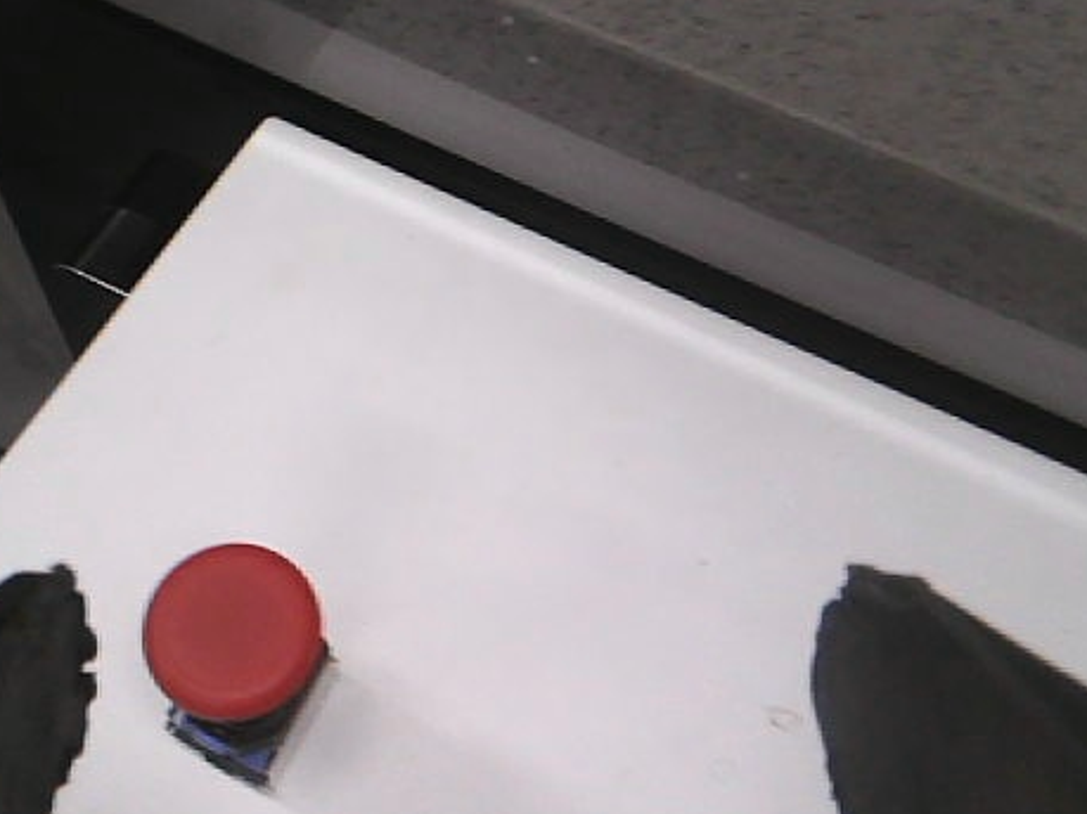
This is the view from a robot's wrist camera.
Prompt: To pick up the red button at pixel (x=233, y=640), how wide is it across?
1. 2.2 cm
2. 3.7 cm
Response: 2.

